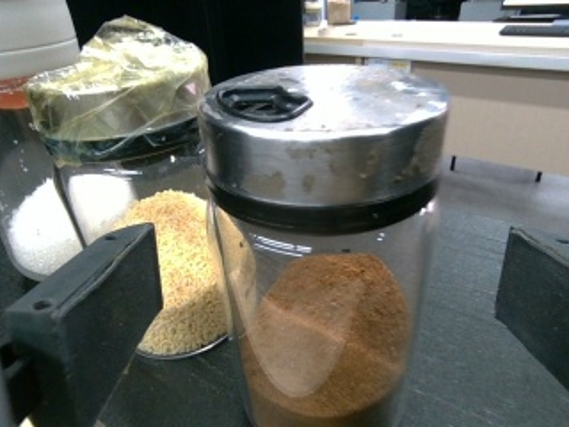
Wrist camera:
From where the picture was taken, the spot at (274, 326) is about 92 mm away.
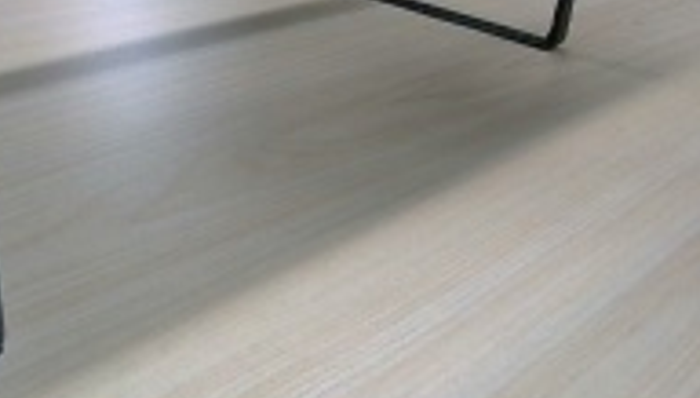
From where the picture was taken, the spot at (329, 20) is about 504 mm away.
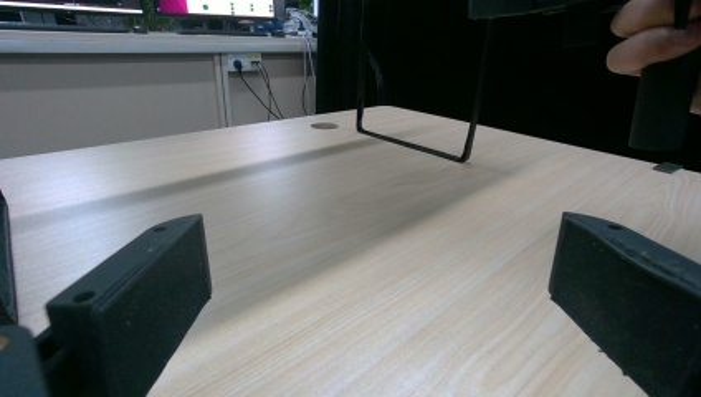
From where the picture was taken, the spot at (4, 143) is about 1264 mm away.
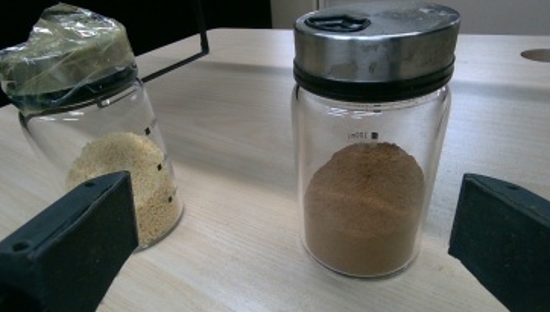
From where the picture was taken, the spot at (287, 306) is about 144 mm away.
